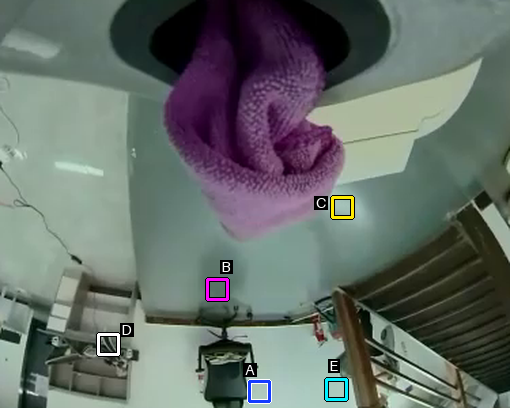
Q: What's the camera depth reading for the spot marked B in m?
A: about 1.49 meters
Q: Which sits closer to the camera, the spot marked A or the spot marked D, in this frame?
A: the spot marked D
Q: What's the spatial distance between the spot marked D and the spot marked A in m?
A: about 1.86 meters
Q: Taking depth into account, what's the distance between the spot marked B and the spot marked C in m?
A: about 1.12 meters
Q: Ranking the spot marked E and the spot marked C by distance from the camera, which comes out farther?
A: the spot marked E
